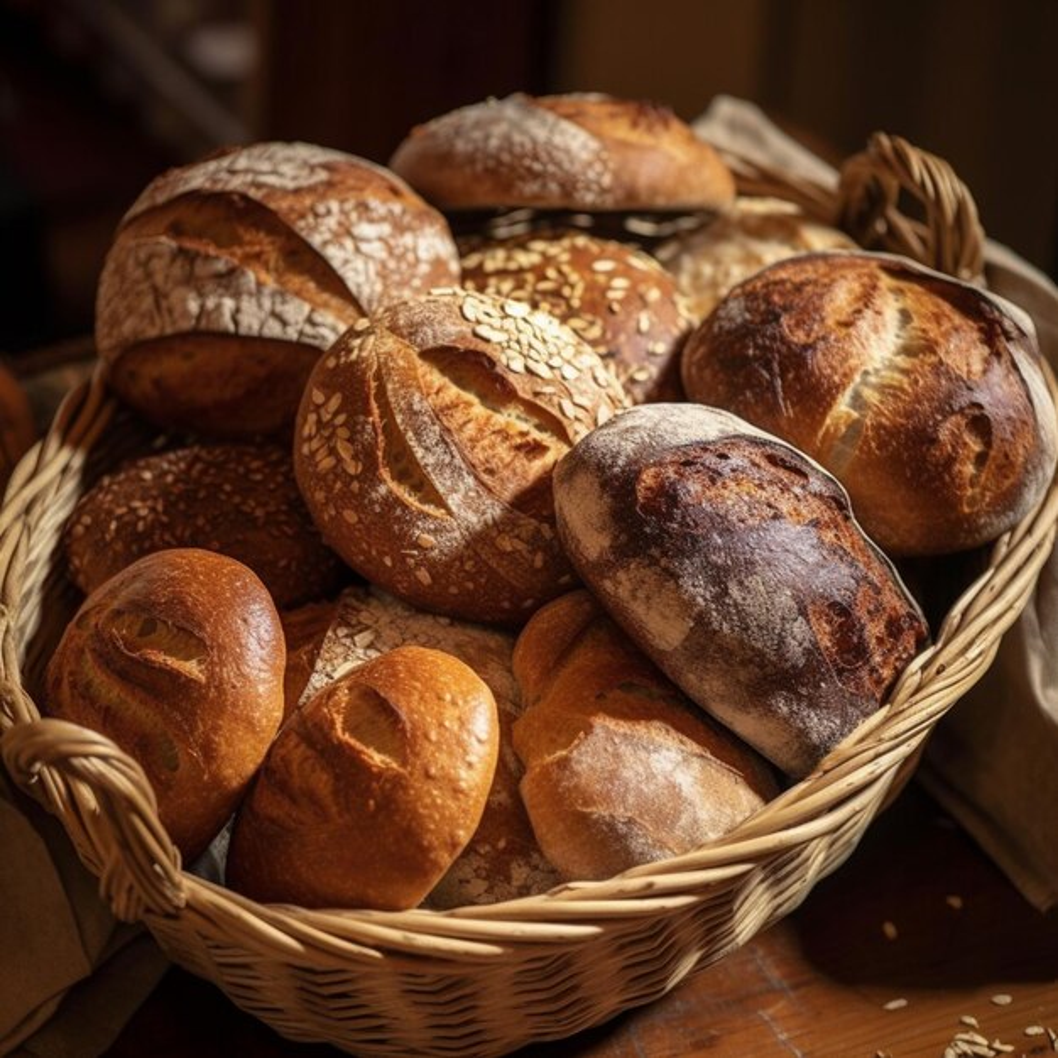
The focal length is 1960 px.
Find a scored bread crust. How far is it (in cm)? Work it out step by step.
Position in the image: (563, 158)
Opposite edges: (398, 151), (729, 171)
Span in the image = sqrt((729 - 398)^2 + (171 - 151)^2) = 332 px
True span: about 16.2 cm
Distance from the camera = focal length * true span / span in the image = 1960 * 16.2 / 332 = 95.6 cm
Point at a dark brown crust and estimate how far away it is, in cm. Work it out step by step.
Position in the image: (886, 392)
Opposite edges: (724, 301), (1045, 484)
Span in the image = sqrt((1045 - 724)^2 + (484 - 301)^2) = 369 px
True span: about 15.9 cm
Distance from the camera = focal length * true span / span in the image = 1960 * 15.9 / 369 = 84.5 cm
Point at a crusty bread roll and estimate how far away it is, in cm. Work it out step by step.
Position in the image: (737, 573)
Opposite edges: (595, 431), (872, 708)
Span in the image = sqrt((872 - 595)^2 + (708 - 431)^2) = 392 px
True span: about 15.4 cm
Distance from the camera = focal length * true span / span in the image = 1960 * 15.4 / 392 = 77.0 cm
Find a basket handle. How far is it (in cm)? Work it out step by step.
Position in the image: (932, 195)
Opposite edges: (849, 159), (982, 262)
Span in the image = sqrt((982 - 849)^2 + (262 - 159)^2) = 168 px
True span: about 8.3 cm
Distance from the camera = focal length * true span / span in the image = 1960 * 8.3 / 168 = 96.8 cm
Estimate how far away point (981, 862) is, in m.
0.861
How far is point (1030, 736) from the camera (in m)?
0.849
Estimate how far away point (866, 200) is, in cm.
100.6
